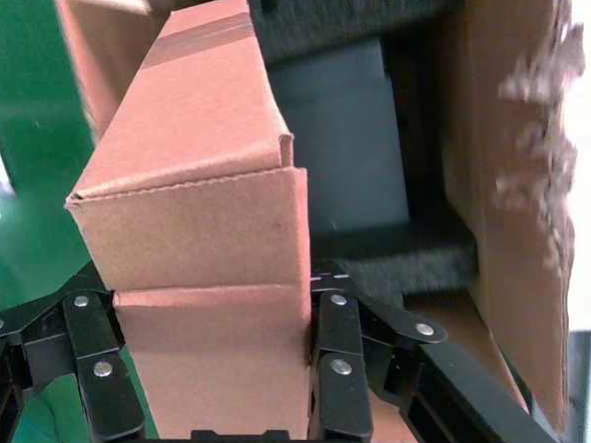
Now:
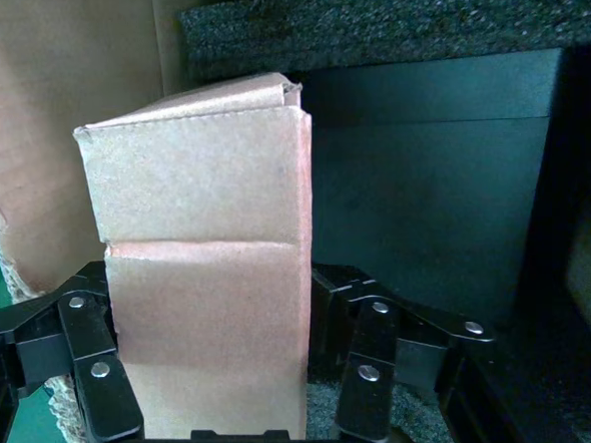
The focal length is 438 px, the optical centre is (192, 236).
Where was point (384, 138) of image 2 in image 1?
[301, 113]
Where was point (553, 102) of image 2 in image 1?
[388, 75]
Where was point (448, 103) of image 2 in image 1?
[332, 85]
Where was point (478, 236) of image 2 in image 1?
[371, 165]
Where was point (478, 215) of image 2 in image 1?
[368, 151]
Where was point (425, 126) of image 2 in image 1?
[323, 101]
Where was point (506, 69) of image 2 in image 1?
[358, 60]
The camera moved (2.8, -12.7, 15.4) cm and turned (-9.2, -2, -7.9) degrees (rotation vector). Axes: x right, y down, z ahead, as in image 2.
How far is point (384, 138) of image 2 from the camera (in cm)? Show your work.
In image 1: (301, 113)
Lens distortion: small
Without the rotation = (301, 113) rotated by (9.2, 2, 7.9) degrees = (346, 50)
Disparity in y = 50 − 138 = -88 px
Pixels from centre = 50 − 236 = -186 px
Depth = (focal length × move down − pixels from centre × move ahead) / disparity = (438 × (-12.7) − (-186) × 15.4) / (-88) = (-5562.6 − (-2864.4)) / (-88) = -2698.2 / (-88) = 30.7 cm
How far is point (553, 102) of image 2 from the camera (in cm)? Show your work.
In image 1: (388, 75)
Lens distortion: small
Without the rotation = (388, 75) rotated by (9.2, 2, 7.9) degrees = (449, 19)
Disparity in x = 449 − 553 = -104 px
Pixels from centre = 449 − 192 = 257 px
Depth = (focal length × move right − pixels from centre × move ahead) / disparity = (438 × 2.8 − 257 × 15.4) / (-104) = (1226.4 − 3957.8) / (-104) = -2731.4 / (-104) = 26.3 cm
